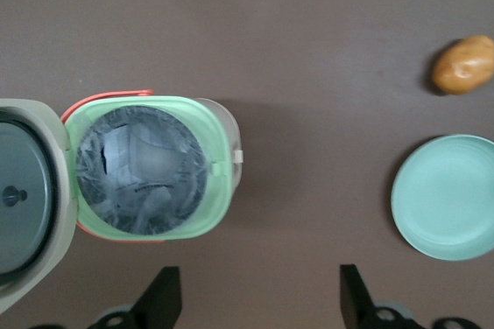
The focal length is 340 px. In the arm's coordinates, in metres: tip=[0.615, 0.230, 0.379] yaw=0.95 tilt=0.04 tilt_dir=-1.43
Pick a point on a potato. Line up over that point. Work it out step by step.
Potato: pixel (466, 66)
Spot straight below the gripper: (285, 148)
Offset right in the image ≈ 0.246 m
Offset up in the image ≈ 0.113 m
Image right, in the arm's axes = (cos(yaw), sin(yaw)) = (cos(0.95), sin(0.95)) = (0.582, 0.813)
Image up, in the arm's axes = (-sin(yaw), cos(yaw)) = (-0.813, 0.582)
Move = offset right × image right + offset up × image up = 0.246 × (0.582, 0.813) + 0.113 × (-0.813, 0.582) = (0.051, 0.266) m
New position = tip + move = (0.615, 0.230) + (0.051, 0.266) = (0.666, 0.496) m
Distance to move = √(0.051² + 0.266²) = 0.271 m
Lined up before moving (within 0.02 m)? 0.271 ≥ 0.02, so no
